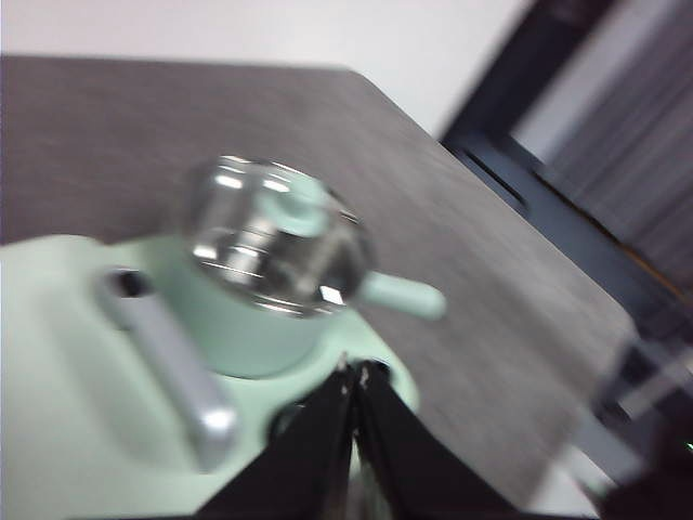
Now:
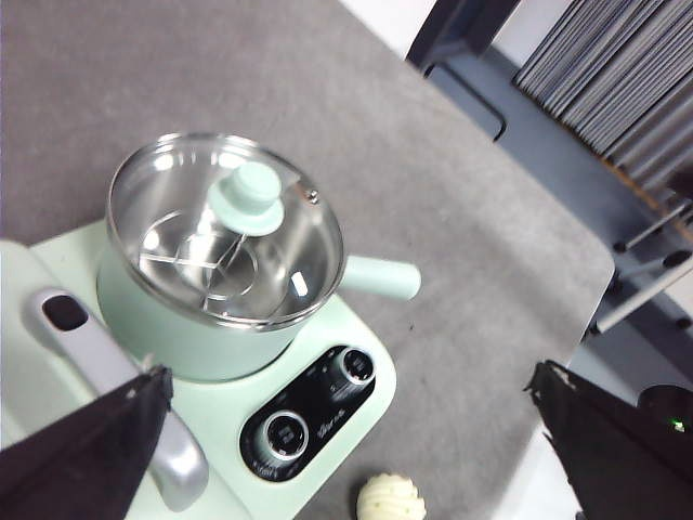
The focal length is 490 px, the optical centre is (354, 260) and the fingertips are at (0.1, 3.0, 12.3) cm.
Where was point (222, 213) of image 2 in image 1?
[271, 217]
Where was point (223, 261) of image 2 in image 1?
[264, 273]
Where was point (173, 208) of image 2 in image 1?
[225, 224]
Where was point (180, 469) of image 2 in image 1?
[215, 423]
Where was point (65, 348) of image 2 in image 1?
[130, 317]
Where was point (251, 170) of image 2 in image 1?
[302, 183]
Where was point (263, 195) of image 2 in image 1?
[313, 201]
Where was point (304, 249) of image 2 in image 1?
[336, 263]
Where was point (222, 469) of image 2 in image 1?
[247, 448]
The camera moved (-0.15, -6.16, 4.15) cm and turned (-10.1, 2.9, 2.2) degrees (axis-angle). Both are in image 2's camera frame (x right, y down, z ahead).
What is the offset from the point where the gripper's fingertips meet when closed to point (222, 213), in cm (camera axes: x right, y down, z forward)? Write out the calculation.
Same point in image 1: (271, 217)
Lens distortion: small
With the camera's turn undone = (271, 217) rotated by (10.1, -2.9, -2.2) degrees = (239, 131)
Shift in y = 131 - 213 = -82 px
Pixels from centre = 131 - 260 = -129 px
Depth = (focal length * move down - pixels from centre * move ahead) / shift = (490 * (-6.16) - (-129) * 4.15) / (-82) = (-3018.4 - (-535.35)) / (-82) = -2483.05 / (-82) = 30.3 cm
Right of the camera = (x - centre x) * depth / focal length = (222 - 354) * 30.3 / 490 = -8.2 cm
Down from the camera = (y - centre y) * depth / focal length = (213 - 260) * 30.3 / 490 = -2.9 cm
Offset = (right, down, depth) - fingertips = (-8.2, -2.9, 30.3) - (0.1, 3.0, 12.3) = (-8.3, -5.9, 18.0) cm
Between the fingers? no
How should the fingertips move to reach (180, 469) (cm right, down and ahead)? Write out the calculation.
Same point in image 1: (215, 423)
Lens distortion: small
With the camera's turn undone = (215, 423) rotated by (10.1, -2.9, -2.2) degrees = (199, 339)
Shift in y = 339 - 469 = -130 px
Pixels from centre = 339 - 260 = 79 px
Depth = (focal length * move down - pixels from centre * move ahead) / shift = (490 * (-6.16) - 79 * 4.15) / (-130) = (-3018.4 - 327.85) / (-130) = -3346.25 / (-130) = 25.7 cm
Right of the camera = (x - centre x) * depth / focal length = (180 - 354) * 25.7 / 490 = -9.1 cm
Down from the camera = (y - centre y) * depth / focal length = (469 - 260) * 25.7 / 490 = 11.0 cm
Offset = (right, down, depth) - fingertips = (-9.1, 11.0, 25.7) - (0.1, 3.0, 12.3) = (-9.2, 8.0, 13.4) cm
Between the fingers? no
